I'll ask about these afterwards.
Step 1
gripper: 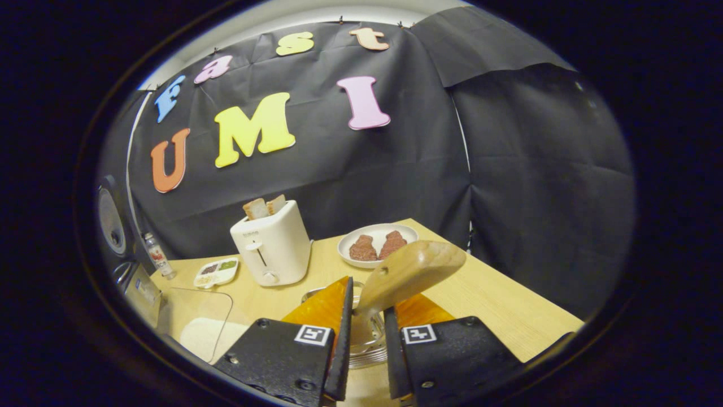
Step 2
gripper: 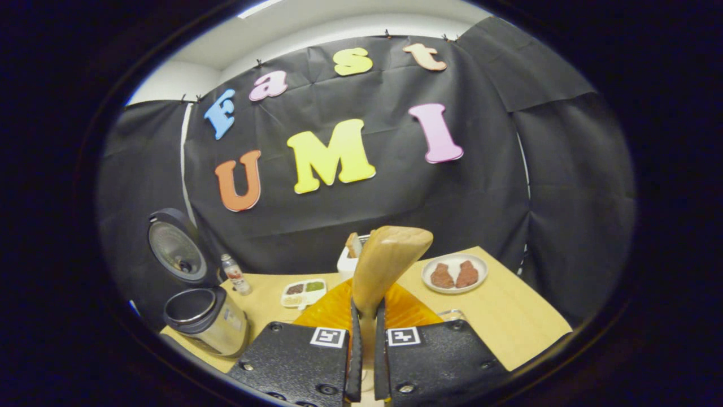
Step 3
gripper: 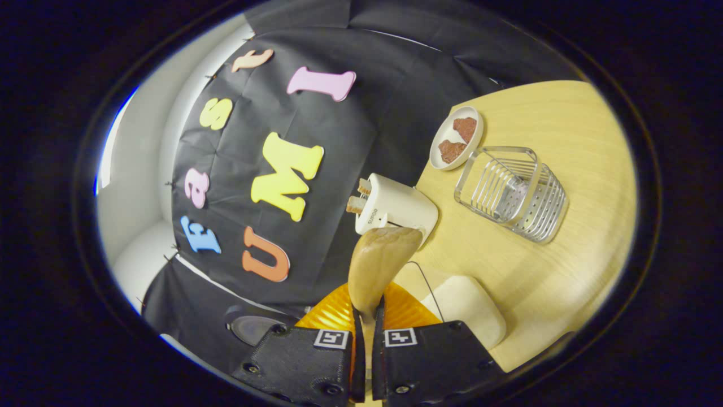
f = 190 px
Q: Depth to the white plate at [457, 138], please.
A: 0.422 m
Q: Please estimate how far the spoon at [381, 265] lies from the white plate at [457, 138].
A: 0.489 m
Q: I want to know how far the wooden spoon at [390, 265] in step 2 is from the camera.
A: 0.086 m
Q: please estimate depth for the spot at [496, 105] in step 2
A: 0.590 m
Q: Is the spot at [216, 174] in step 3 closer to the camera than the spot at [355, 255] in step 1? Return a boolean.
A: false
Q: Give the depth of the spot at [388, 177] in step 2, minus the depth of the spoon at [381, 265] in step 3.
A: 0.624 m
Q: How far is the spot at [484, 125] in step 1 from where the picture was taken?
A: 0.579 m
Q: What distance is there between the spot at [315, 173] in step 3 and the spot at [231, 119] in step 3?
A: 0.590 m
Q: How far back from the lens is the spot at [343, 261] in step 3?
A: 0.799 m
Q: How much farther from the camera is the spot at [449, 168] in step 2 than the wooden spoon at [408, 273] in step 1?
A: 0.607 m
